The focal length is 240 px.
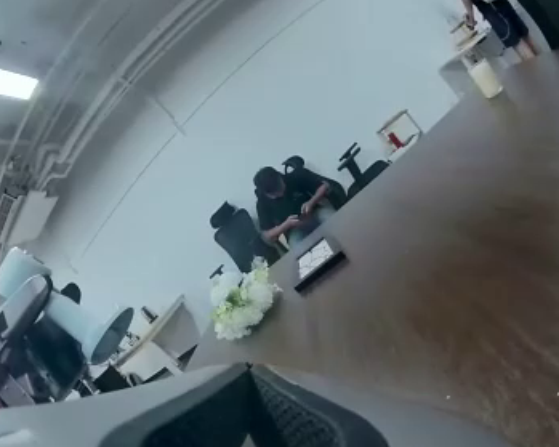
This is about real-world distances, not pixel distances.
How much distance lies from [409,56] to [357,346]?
10.341 ft

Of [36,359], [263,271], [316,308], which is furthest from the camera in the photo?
[263,271]

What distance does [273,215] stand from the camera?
6.270ft

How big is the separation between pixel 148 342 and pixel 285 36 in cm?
345.6

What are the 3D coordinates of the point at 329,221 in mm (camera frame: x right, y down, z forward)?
(140, -5, 684)

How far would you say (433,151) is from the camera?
1.662 ft

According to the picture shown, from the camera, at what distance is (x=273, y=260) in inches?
88.71

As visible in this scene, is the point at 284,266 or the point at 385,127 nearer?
the point at 284,266

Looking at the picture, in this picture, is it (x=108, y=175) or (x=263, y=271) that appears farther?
(x=108, y=175)

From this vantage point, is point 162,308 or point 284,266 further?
point 162,308

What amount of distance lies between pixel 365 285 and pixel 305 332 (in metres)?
0.106

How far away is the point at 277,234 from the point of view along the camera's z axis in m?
1.925

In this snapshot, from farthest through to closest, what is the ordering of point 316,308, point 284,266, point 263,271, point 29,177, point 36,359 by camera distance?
point 29,177 → point 284,266 → point 263,271 → point 316,308 → point 36,359

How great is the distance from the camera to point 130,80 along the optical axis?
202.2 centimetres

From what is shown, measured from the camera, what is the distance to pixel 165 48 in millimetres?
2030

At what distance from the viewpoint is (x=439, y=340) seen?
0.167 meters

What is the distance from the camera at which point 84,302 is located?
2.938 metres

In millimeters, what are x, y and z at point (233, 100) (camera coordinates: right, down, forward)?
(-472, -1326, 2435)

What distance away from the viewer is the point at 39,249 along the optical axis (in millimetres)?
2799

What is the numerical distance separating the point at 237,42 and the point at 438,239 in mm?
2936

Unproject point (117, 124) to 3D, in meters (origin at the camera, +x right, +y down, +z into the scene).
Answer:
(-1.920, -1.249, 2.475)

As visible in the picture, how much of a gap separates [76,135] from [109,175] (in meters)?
0.717

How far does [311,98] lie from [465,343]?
2.663 meters
